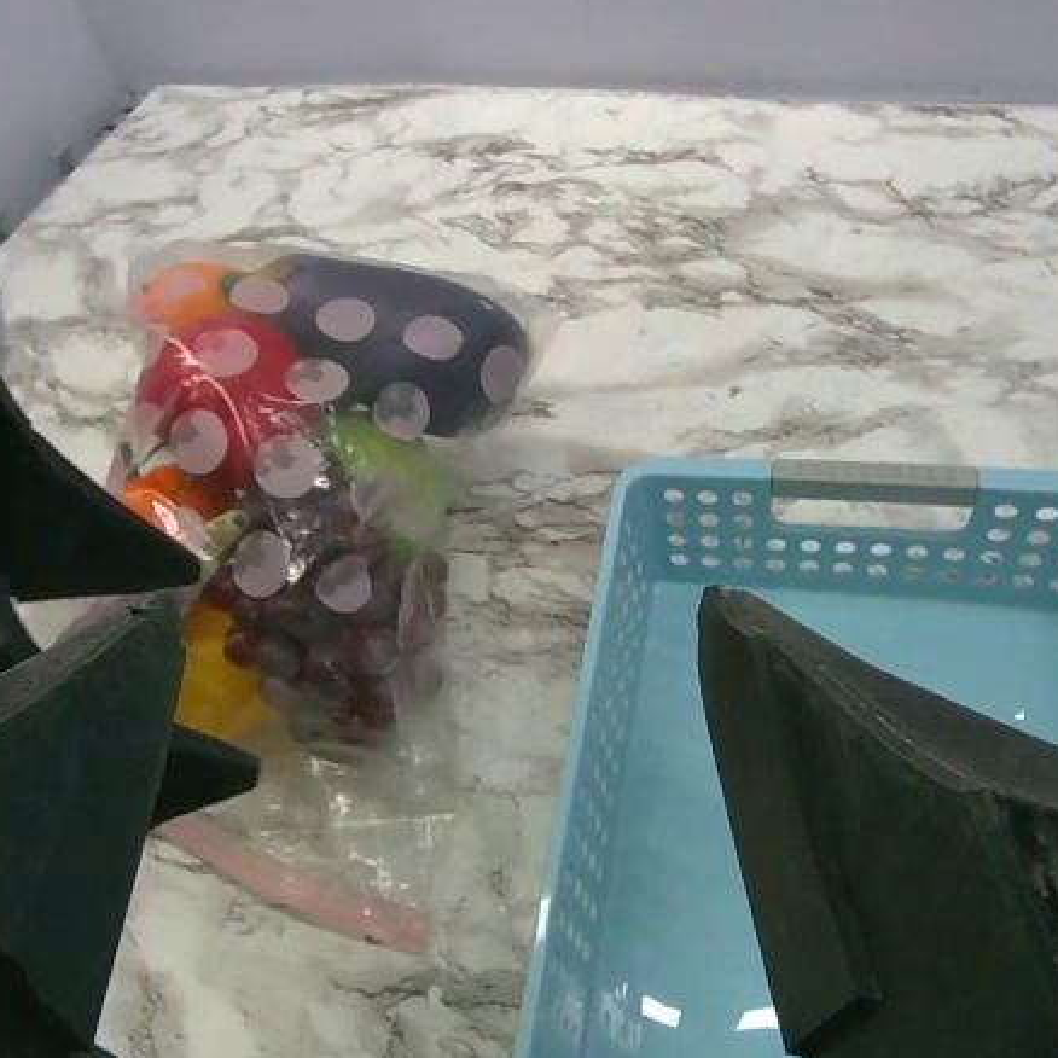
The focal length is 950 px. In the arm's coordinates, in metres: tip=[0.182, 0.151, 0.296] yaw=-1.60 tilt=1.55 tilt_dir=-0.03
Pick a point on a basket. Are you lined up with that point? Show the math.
Basket: pixel (1022, 595)
Spot straight below the gripper: (641, 996)
Error right in the picture ≈ 0.185 m
Error up in the picture ≈ 0.145 m
Picture right, in the arm's axes = (cos(yaw), sin(yaw)) = (cos(-1.60), sin(-1.60)) = (-0.029, -1.000)
Picture up, in the arm's axes = (-sin(yaw), cos(yaw)) = (1.000, -0.029)
Move = error right · picture right + error up · picture up = 0.185 · (-0.029, -1.000) + 0.145 · (1.000, -0.029) = (0.140, -0.189) m
Goal = tip + move = (0.182, 0.151) + (0.140, -0.189) = (0.322, -0.038) m
Length of the move = √(0.140² + (-0.189)²) = 0.235 m
Lined up (within 0.02 m)? 0.235 ≥ 0.02, so no
